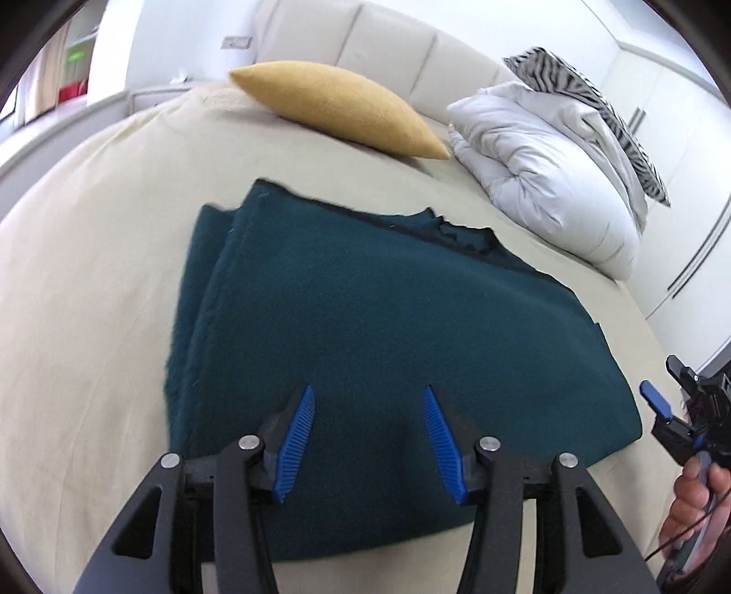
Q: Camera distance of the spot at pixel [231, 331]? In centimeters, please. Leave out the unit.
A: 13.2
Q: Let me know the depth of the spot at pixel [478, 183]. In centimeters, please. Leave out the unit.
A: 63.5
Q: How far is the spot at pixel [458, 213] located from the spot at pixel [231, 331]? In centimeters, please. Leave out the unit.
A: 36.7
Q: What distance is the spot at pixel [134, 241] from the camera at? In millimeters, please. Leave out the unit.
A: 149
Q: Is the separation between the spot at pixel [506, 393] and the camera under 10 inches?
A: yep
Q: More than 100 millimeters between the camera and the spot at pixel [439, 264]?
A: yep
